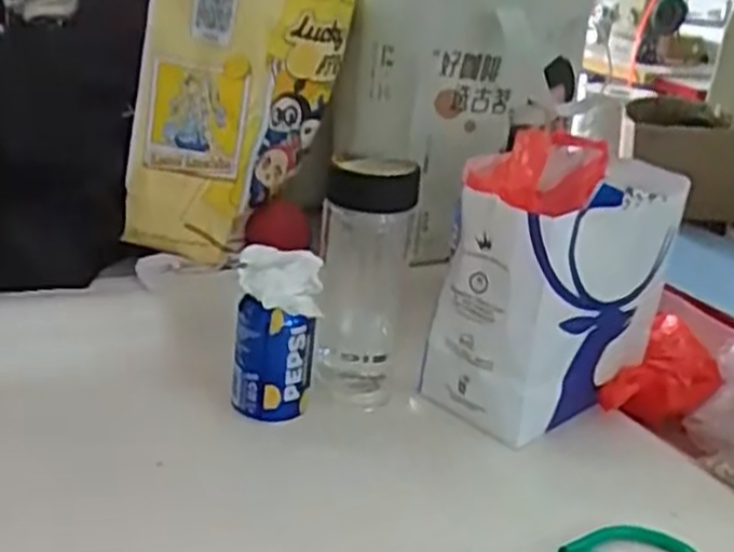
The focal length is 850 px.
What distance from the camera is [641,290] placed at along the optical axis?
76.4cm

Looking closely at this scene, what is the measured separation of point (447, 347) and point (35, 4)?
19.67 inches

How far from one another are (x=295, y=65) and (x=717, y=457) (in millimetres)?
554

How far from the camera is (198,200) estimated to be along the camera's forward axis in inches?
34.08

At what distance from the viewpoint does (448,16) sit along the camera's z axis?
0.91 m

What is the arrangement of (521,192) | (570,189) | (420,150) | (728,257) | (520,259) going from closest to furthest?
1. (520,259)
2. (521,192)
3. (570,189)
4. (420,150)
5. (728,257)

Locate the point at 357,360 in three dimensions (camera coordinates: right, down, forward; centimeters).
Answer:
(-0.9, 8.0, 81.6)

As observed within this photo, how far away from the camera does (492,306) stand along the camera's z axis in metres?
0.70

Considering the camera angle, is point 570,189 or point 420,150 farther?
point 420,150

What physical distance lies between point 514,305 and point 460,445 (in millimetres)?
128

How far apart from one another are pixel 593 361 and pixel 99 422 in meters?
0.42

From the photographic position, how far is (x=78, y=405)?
0.70 m

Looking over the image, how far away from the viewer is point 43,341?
750 mm

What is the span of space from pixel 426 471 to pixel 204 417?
0.625 feet

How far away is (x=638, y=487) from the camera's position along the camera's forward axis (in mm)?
695

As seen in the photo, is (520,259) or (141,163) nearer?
(520,259)

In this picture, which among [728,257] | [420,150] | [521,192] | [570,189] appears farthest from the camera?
[728,257]

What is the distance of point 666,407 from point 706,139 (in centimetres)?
47.7

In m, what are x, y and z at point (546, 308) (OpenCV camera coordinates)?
(0.144, 0.026, 0.686)

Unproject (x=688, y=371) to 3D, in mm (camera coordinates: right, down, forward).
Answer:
(314, 93, 836)

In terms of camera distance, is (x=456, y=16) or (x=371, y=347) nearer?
(x=371, y=347)

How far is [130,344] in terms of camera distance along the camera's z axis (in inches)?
30.22

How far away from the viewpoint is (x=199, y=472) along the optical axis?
683 millimetres
